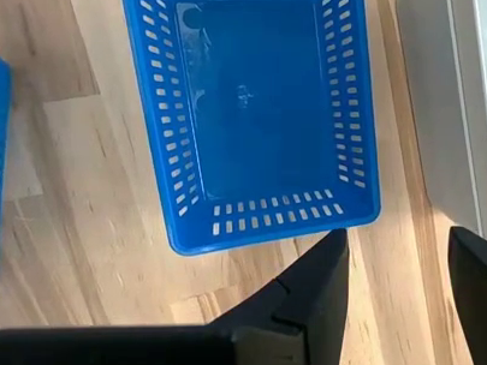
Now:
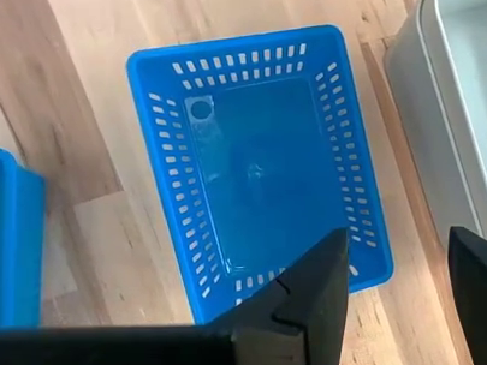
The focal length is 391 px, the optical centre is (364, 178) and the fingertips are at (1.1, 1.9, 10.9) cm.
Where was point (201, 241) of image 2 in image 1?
[182, 159]
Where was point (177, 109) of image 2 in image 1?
[167, 13]
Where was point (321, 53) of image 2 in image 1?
out of view
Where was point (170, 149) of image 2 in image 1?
[156, 53]
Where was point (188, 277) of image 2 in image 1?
[166, 196]
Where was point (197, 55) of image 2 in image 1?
out of view
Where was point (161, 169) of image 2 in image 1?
[146, 74]
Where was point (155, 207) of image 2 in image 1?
[135, 116]
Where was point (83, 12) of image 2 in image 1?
out of view
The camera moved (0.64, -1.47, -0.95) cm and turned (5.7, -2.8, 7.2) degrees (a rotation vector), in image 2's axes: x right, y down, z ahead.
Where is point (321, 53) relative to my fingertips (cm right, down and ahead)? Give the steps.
In image 1: out of view, so can't triangulate
Depth by eye ≈ 23.6 cm
Right of the camera = (x - centre x) × depth / focal length = (321 - 364) × 23.6 / 391 = -2.6 cm
Down from the camera = (y - centre y) × depth / focal length = (53 - 178) × 23.6 / 391 = -7.5 cm
From the fingertips = (right, down, depth) - fingertips = (-2.6, -7.5, 23.6) - (1.1, 1.9, 10.9) = (-3.7, -9.4, 12.7) cm
Is that point where the fingertips would close? no
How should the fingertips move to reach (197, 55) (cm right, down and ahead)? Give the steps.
In image 1: out of view, so can't triangulate
Depth by eye ≈ 20.6 cm
Right of the camera = (x - centre x) × depth / focal length = (197 - 364) × 20.6 / 391 = -8.8 cm
Down from the camera = (y - centre y) × depth / focal length = (55 - 178) × 20.6 / 391 = -6.5 cm
From the fingertips = (right, down, depth) - fingertips = (-8.8, -6.5, 20.6) - (1.1, 1.9, 10.9) = (-9.9, -8.4, 9.7) cm
Is that point where the fingertips would close? no
